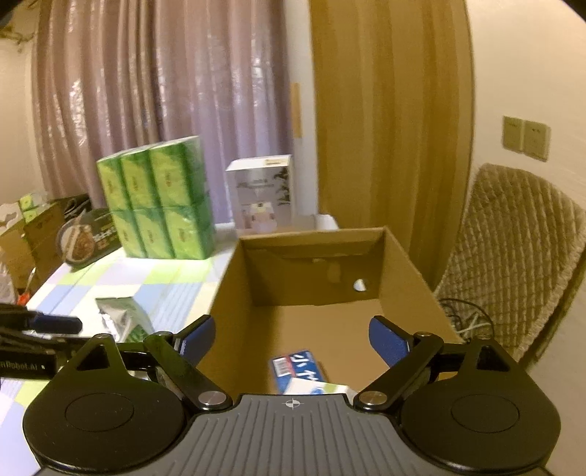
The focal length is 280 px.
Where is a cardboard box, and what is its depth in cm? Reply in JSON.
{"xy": [259, 182], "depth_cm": 55.5}
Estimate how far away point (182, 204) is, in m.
0.518
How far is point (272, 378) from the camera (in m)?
0.314
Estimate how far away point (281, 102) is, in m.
1.291
